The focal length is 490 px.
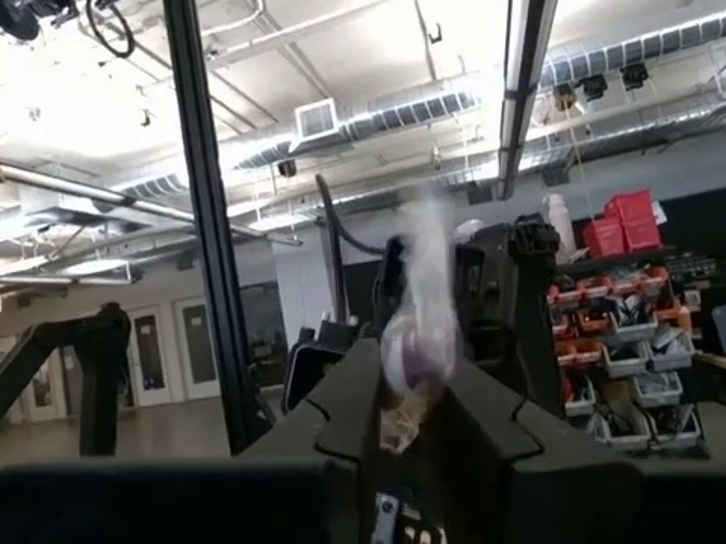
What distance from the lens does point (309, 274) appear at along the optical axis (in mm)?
5008

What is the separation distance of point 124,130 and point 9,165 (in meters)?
0.926

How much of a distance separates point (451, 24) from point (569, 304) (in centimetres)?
222.1

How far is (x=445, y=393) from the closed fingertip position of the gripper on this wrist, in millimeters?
27

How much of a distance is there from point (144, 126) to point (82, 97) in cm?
46.6

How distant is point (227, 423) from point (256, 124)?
12.363ft

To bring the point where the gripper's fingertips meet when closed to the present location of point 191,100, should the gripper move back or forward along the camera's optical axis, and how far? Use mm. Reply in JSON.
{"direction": "forward", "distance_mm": 530}

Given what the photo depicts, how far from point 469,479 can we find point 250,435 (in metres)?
0.571

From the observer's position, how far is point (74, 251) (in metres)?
4.843

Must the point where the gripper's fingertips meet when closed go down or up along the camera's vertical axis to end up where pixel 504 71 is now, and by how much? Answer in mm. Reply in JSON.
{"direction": "up", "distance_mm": 1191}

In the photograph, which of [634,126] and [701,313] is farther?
[634,126]

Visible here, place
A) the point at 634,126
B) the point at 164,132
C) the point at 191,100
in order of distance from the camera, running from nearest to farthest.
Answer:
1. the point at 191,100
2. the point at 164,132
3. the point at 634,126

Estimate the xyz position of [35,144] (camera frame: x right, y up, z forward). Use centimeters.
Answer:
(-244.7, 95.4, 354.0)

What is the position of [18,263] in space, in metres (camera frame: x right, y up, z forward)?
(-3.434, 0.082, 4.719)

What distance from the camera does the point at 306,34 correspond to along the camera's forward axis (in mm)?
3115

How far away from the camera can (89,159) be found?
3828 mm

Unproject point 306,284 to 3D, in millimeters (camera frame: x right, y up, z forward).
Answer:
(-587, -133, 4997)

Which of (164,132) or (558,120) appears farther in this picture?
(558,120)

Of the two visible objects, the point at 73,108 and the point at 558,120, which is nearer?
the point at 73,108

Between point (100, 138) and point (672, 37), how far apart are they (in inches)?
163.04

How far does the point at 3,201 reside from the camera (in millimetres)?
4001

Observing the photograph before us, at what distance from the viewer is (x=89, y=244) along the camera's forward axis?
486.7cm

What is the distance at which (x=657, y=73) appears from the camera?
3973mm

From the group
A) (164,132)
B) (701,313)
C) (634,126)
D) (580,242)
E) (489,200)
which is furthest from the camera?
(489,200)

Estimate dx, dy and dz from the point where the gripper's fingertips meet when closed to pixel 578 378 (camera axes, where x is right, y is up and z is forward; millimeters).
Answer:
(880, -422, 1921)

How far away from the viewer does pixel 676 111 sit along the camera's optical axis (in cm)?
417.9

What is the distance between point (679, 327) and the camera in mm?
1953
